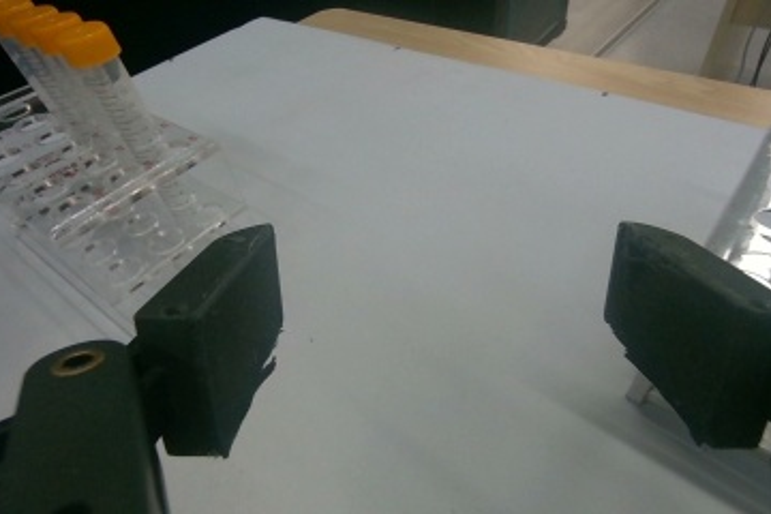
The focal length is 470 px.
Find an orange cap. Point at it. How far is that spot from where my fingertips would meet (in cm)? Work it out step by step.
Where the fingertips would meet: at (447, 284), depth ≈ 11.2 cm
Orange cap: at (88, 43), depth ≈ 18.8 cm
Ahead = object depth − fingertip depth = 18.8 − 11.2 = 7.6 cm
Right of the fingertips ≈ -14.0 cm
Down from the fingertips ≈ -9.3 cm
Total distance = √(ahead² + right² + down²) = √(7.6² + (-14.0)² + (-9.3)²) = 18.4 cm
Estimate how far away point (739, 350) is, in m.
0.070
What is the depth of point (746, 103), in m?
0.362
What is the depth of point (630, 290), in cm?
9.1
